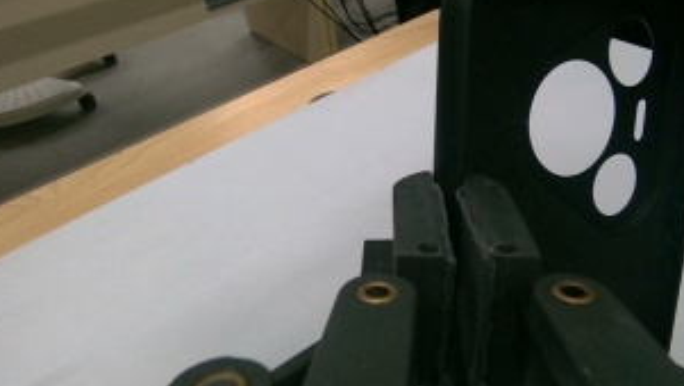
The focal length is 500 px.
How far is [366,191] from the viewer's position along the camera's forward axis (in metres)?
0.352

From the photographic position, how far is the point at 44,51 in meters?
1.268

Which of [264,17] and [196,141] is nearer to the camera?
[196,141]

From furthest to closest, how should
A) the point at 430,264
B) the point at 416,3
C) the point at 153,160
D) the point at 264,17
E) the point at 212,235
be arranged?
the point at 264,17 > the point at 416,3 > the point at 153,160 > the point at 212,235 > the point at 430,264

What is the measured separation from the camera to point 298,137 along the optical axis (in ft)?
1.351

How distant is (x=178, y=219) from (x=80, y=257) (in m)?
0.064

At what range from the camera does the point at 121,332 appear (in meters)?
0.293

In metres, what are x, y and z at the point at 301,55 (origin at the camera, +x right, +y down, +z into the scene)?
(-0.150, -0.520, 1.882)

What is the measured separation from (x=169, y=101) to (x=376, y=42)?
137.3cm

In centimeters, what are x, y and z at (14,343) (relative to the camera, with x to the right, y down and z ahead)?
(-18.3, 8.5, 29.9)

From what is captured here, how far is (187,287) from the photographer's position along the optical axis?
31.0 cm

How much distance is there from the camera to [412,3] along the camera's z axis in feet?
4.929

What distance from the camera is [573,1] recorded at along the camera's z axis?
0.323ft

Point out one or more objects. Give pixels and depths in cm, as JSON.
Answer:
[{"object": "phone case", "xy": [571, 128], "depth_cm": 37.4}]

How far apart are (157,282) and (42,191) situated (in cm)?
19.2

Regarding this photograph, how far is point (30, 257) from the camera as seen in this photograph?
0.349 metres

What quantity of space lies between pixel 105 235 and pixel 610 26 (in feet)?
1.118

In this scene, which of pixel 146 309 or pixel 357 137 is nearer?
pixel 146 309
